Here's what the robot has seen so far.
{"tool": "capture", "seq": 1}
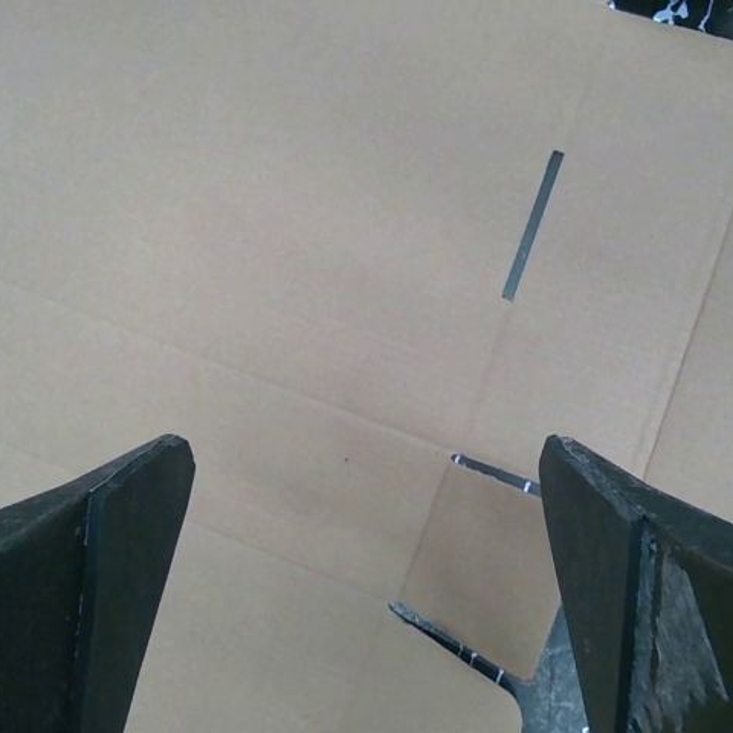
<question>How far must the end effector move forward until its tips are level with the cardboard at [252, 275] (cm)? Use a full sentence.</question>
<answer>Along where the gripper points, the separation between its tips and the cardboard at [252, 275] is 11.3 centimeters.</answer>
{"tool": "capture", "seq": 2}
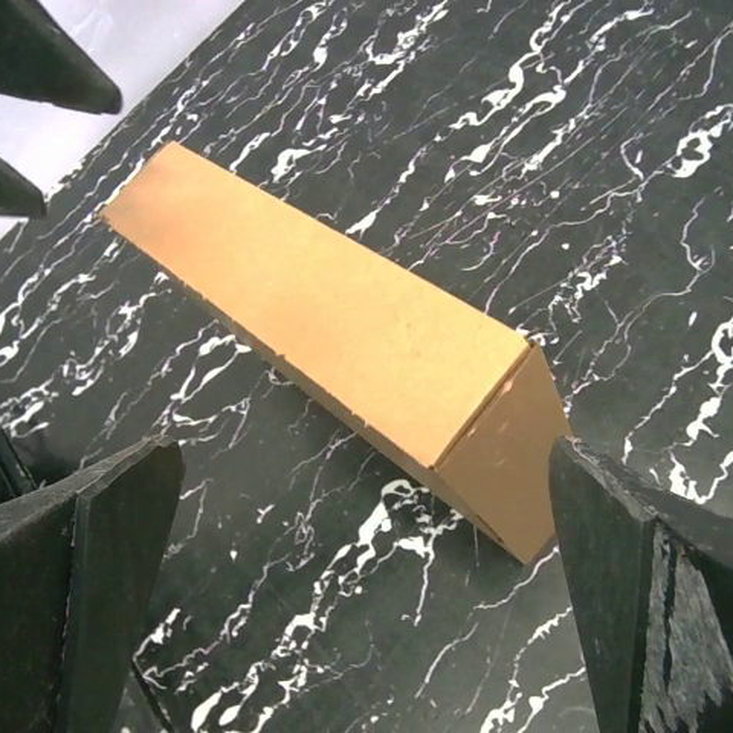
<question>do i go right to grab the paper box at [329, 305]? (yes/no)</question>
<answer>no</answer>
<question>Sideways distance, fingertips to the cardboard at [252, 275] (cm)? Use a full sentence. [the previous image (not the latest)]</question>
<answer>The left-right offset of the cardboard at [252, 275] with respect to the end effector is 4.6 centimeters to the left.</answer>
